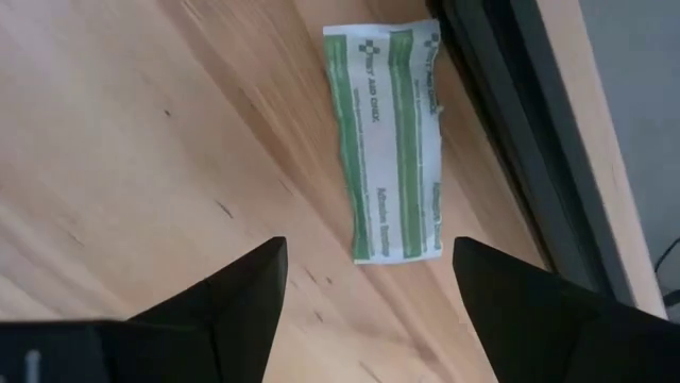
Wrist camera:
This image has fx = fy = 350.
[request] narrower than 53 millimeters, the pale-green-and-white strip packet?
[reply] yes
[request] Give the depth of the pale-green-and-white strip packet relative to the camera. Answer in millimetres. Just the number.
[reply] 120
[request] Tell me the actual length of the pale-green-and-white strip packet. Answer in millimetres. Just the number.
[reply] 83
